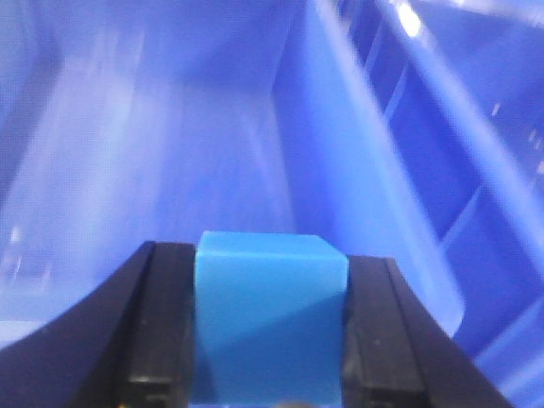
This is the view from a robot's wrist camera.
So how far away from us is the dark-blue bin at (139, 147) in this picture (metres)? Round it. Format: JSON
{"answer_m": 0.52}
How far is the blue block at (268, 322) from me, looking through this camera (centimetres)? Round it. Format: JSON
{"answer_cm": 10}
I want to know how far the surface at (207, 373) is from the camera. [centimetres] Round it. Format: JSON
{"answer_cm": 10}
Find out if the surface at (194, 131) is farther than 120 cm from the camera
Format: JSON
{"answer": false}
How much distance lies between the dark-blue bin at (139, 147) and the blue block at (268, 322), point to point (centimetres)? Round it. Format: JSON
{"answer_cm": 45}
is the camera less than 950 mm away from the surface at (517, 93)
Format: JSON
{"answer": true}
